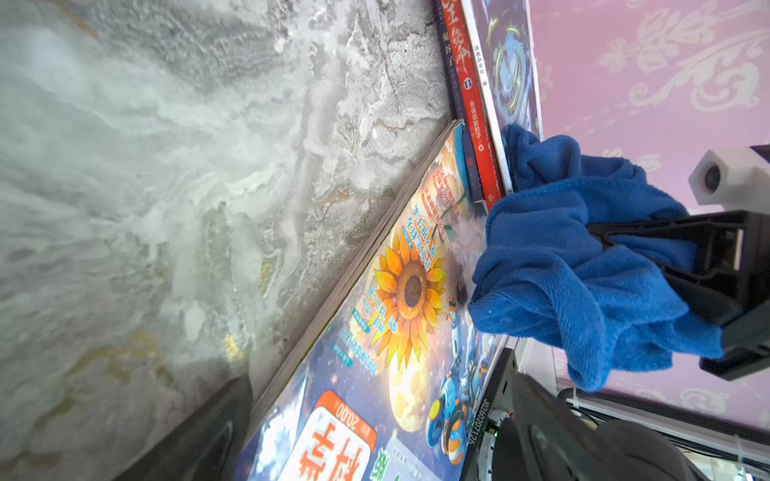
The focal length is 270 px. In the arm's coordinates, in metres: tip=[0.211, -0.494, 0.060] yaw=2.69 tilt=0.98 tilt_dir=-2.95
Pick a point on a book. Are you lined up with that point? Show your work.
Book: pixel (367, 405)
Where the gripper would land, going straight down: (322, 363)
Error right in the picture ≈ 0.028 m
Error up in the picture ≈ -0.029 m
Picture right, in the arm's axes = (cos(yaw), sin(yaw)) = (cos(2.69), sin(2.69)) = (-0.900, 0.436)
Picture up, in the arm's axes = (-sin(yaw), cos(yaw)) = (-0.436, -0.900)
Move = error right × picture right + error up × picture up = 0.028 × (-0.900, 0.436) + (-0.029) × (-0.436, -0.900) = (-0.013, 0.038) m
New position = tip + move = (0.211, -0.494) + (-0.013, 0.038) = (0.198, -0.456) m
Distance to move = √((-0.013)² + 0.038²) = 0.040 m
Lined up (within 0.02 m)? 0.040 ≥ 0.02, so no
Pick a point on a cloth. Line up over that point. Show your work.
Cloth: pixel (560, 291)
Where the gripper would land, going straight down: (322, 363)
Error right in the picture ≈ 0.095 m
Error up in the picture ≈ 0.025 m
Picture right, in the arm's axes = (cos(yaw), sin(yaw)) = (cos(2.69), sin(2.69)) = (-0.900, 0.436)
Picture up, in the arm's axes = (-sin(yaw), cos(yaw)) = (-0.436, -0.900)
Move = error right × picture right + error up × picture up = 0.095 × (-0.900, 0.436) + 0.025 × (-0.436, -0.900) = (-0.096, 0.019) m
New position = tip + move = (0.211, -0.494) + (-0.096, 0.019) = (0.115, -0.475) m
Distance to move = √((-0.096)² + 0.019²) = 0.098 m
Lined up already (within 0.02 m)? 0.098 ≥ 0.02, so no
